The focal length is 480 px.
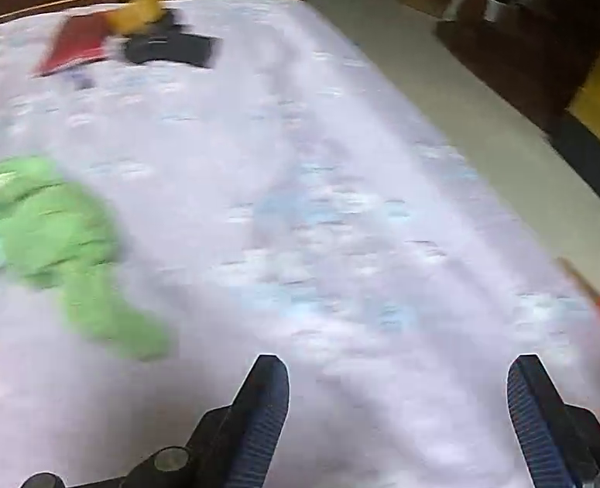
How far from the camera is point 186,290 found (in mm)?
275

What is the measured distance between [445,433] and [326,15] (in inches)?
120.89

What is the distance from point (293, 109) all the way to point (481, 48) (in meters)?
2.631

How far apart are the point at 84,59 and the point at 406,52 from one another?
2414 mm

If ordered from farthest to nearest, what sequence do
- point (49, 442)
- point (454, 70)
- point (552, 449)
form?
1. point (454, 70)
2. point (49, 442)
3. point (552, 449)

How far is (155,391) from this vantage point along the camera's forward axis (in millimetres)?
228

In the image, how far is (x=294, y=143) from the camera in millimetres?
392

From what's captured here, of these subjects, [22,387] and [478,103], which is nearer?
[22,387]

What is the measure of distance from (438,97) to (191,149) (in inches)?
80.84

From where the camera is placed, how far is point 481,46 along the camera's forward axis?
8.500 feet

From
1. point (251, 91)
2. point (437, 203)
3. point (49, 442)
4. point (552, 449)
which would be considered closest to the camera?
point (552, 449)

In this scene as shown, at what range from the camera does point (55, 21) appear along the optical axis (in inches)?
21.54

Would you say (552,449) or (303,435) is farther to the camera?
(303,435)

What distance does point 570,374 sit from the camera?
0.241 m

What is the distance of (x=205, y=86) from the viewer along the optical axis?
1.483 feet

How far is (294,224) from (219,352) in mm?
110

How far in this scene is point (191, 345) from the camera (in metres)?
0.250

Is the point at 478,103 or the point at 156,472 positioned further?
the point at 478,103

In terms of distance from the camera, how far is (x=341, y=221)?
32.9 centimetres

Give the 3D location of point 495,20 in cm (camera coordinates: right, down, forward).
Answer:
(123.2, -150.0, 272.1)

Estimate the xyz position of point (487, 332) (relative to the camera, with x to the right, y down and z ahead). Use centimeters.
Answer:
(11.0, 5.4, 26.5)

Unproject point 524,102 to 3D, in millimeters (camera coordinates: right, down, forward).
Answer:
(1134, -742, 2188)

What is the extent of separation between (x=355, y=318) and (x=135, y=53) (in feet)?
1.278
